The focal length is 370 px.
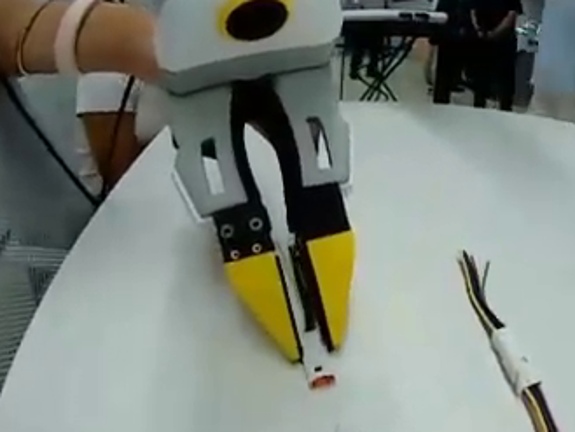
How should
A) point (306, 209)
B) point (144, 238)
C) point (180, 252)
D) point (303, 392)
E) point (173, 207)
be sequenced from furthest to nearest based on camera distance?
1. point (173, 207)
2. point (144, 238)
3. point (180, 252)
4. point (306, 209)
5. point (303, 392)

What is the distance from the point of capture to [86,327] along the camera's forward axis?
0.18 m

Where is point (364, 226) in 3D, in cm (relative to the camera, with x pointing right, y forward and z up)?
(5.0, 23.9, -0.6)

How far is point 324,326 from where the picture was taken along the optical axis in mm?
152

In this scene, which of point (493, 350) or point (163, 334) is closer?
point (493, 350)

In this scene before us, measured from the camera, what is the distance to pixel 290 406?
0.428 ft

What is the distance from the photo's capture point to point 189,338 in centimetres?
16.8

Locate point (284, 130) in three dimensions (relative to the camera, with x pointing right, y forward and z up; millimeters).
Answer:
(-2, 173, 41)

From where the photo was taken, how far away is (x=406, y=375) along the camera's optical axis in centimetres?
13.8

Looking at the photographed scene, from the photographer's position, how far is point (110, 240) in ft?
0.84

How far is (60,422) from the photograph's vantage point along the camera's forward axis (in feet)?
0.42

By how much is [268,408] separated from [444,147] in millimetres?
334

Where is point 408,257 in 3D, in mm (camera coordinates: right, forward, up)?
(70, 207, -23)

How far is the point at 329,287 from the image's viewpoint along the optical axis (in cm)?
15.1

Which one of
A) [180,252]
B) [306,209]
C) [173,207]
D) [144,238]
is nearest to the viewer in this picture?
[306,209]

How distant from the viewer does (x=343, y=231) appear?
6.10 inches

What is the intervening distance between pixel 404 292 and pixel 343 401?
73 mm

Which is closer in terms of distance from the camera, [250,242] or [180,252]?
[250,242]

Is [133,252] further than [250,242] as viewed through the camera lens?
Yes

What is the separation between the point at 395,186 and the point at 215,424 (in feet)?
0.74

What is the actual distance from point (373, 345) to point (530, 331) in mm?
83

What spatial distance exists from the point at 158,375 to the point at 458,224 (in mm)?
209

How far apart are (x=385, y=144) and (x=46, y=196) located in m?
0.34
